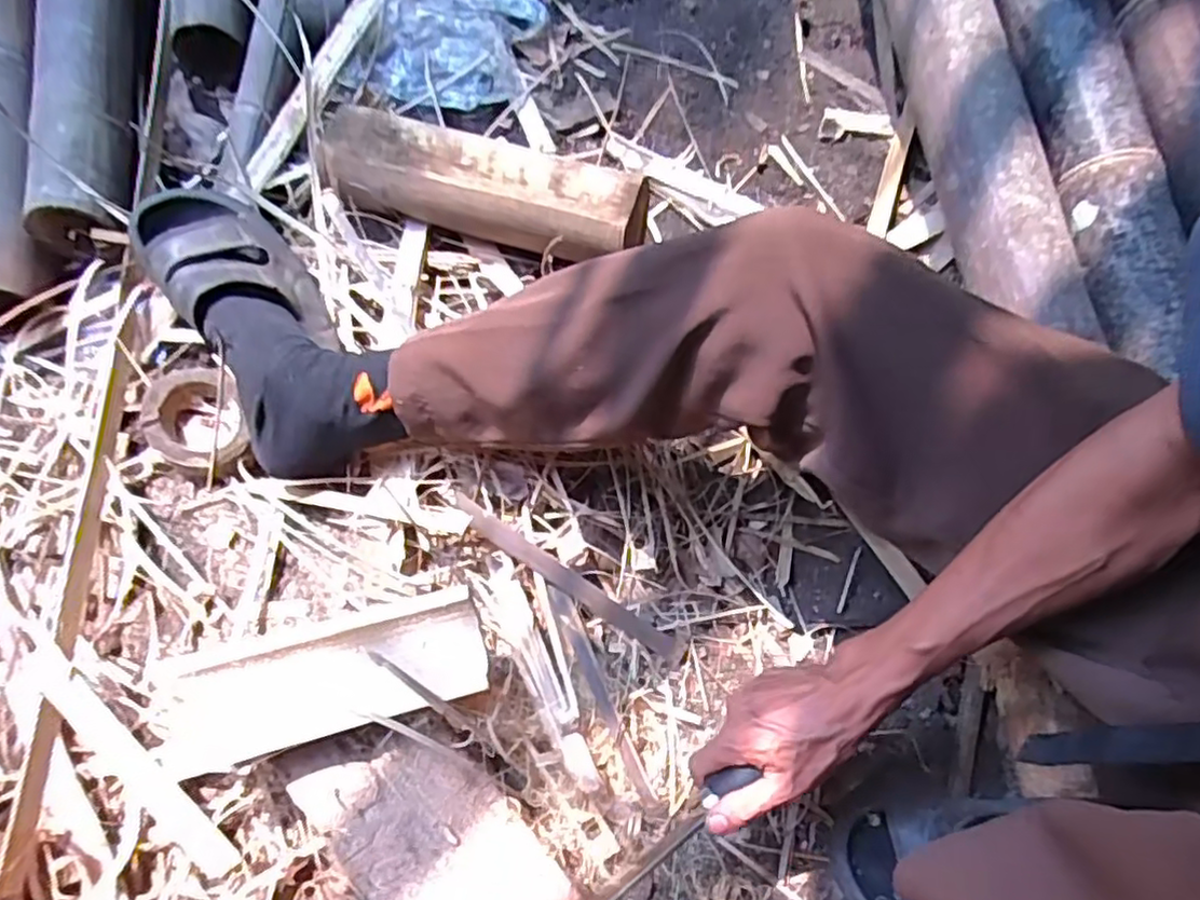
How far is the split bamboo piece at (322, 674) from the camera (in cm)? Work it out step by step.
Edges: (154, 729), (483, 638)
Actual size ≈ 25.3 cm
Size in pixels = √((483 − 154)² + (729 − 638)²) = 341 px
Focal length ≈ 720 px
Depth = focal length × actual size / size in pixels = 720 × 25.3 / 341 = 53.4 cm
